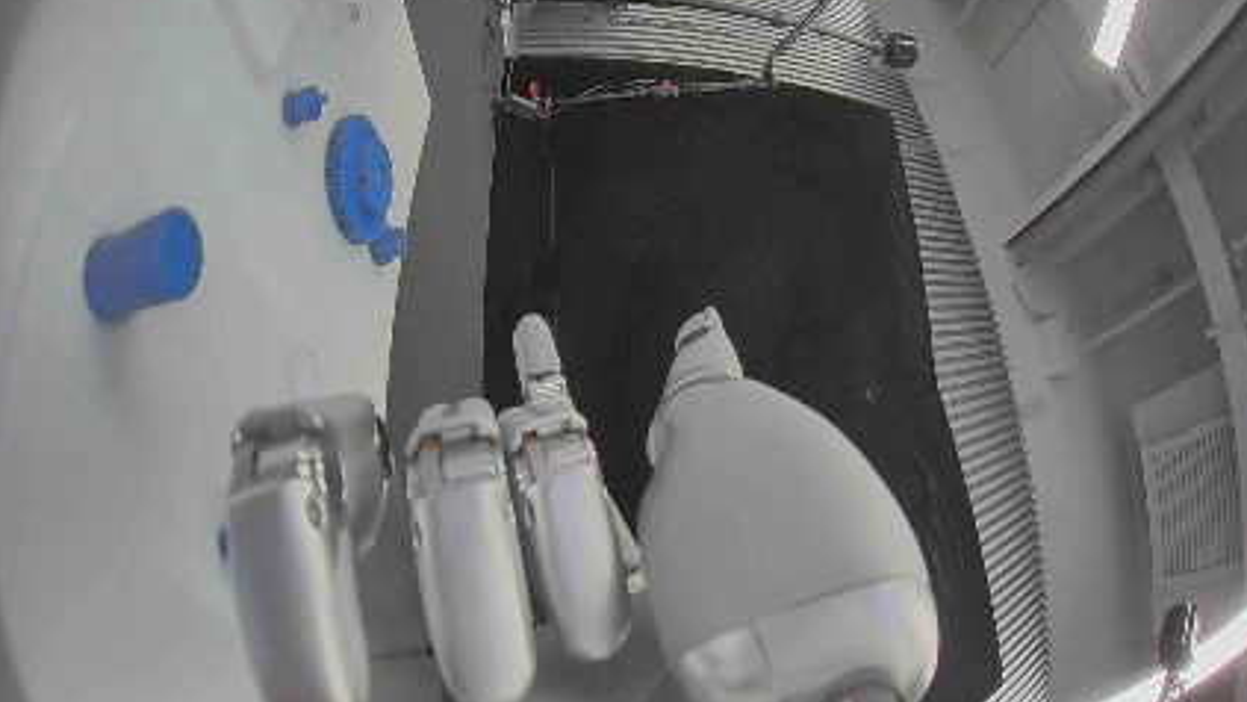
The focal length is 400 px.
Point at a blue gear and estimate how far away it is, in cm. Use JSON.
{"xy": [355, 163], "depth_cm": 16.8}
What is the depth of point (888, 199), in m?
1.169
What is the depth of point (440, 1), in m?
0.303
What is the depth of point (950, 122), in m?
1.616
